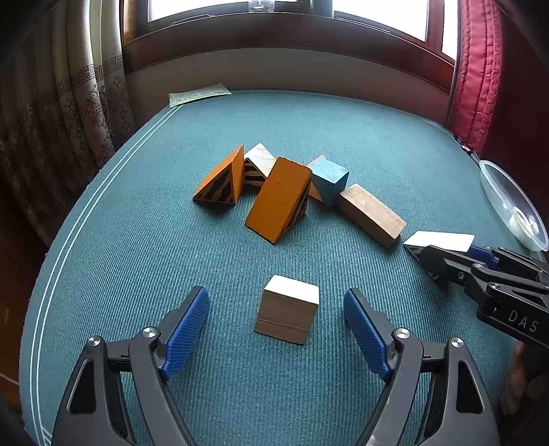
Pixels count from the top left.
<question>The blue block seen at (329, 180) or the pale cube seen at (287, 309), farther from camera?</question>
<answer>The blue block.</answer>
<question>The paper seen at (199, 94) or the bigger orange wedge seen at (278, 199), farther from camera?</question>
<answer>The paper.</answer>
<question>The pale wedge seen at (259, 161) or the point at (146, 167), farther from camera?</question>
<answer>The point at (146, 167).</answer>
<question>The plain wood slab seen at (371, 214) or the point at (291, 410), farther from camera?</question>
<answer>The plain wood slab seen at (371, 214).</answer>
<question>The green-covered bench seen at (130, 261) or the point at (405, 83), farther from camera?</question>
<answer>The point at (405, 83).</answer>
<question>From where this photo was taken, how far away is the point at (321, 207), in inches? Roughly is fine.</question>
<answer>7 inches.</answer>
